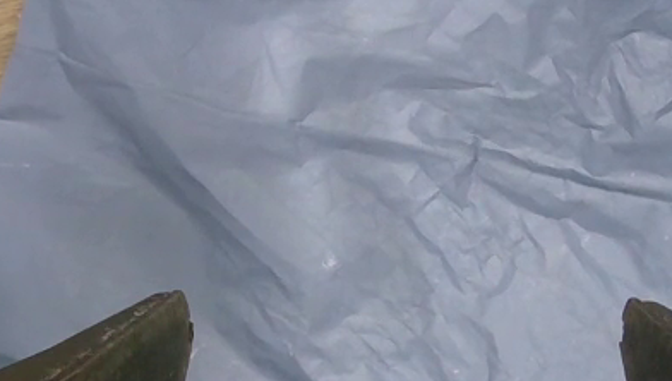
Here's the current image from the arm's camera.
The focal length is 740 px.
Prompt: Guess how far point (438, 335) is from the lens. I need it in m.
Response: 0.329

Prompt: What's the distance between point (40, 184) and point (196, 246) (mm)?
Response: 66

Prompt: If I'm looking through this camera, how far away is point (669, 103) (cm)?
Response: 33.3

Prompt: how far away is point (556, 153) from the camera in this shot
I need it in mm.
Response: 333

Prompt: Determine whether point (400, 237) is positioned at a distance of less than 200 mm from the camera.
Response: No

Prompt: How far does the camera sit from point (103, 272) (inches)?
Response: 12.8

